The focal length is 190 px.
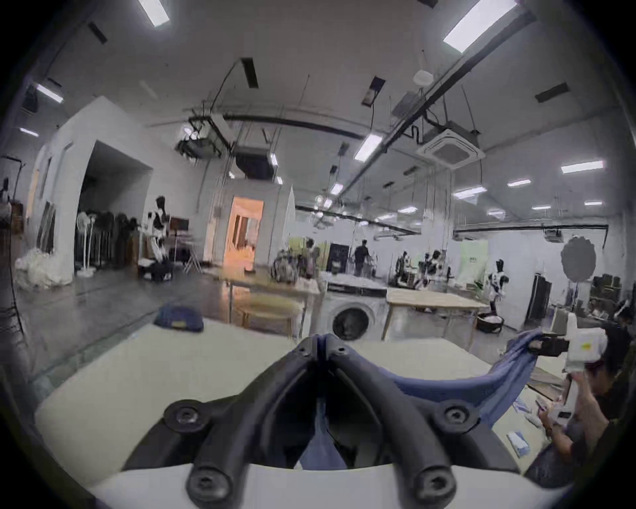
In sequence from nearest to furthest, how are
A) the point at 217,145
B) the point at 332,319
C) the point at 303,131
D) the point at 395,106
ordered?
the point at 332,319 < the point at 395,106 < the point at 217,145 < the point at 303,131

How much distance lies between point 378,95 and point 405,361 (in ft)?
18.585

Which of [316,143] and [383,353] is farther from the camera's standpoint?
[316,143]

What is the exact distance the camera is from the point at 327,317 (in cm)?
160.7

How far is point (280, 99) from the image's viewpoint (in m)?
4.290

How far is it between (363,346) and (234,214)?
646.9 centimetres

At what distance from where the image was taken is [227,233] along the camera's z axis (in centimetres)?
602.0

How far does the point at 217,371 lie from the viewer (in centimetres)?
58.1

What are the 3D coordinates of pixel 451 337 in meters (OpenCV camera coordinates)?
(2.362, 1.457, 2.604)

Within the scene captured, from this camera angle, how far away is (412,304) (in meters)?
1.664

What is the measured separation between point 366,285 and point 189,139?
19.393ft

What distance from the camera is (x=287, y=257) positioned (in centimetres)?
180.3

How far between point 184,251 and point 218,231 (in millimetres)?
1634

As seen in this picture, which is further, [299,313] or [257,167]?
[257,167]

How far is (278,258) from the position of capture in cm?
182.1

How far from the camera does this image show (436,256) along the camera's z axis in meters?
4.178

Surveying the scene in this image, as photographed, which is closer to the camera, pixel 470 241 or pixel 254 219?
pixel 470 241

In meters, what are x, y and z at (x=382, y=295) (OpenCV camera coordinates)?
(0.592, 0.372, 1.651)

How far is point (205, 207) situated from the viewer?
17.250 feet

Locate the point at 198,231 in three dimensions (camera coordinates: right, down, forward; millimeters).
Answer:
(-3829, -763, 5223)

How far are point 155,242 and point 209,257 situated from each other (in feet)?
10.192

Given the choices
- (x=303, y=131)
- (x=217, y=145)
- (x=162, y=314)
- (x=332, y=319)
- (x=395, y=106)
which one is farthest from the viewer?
(x=303, y=131)

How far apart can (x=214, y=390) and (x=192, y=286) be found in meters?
3.349
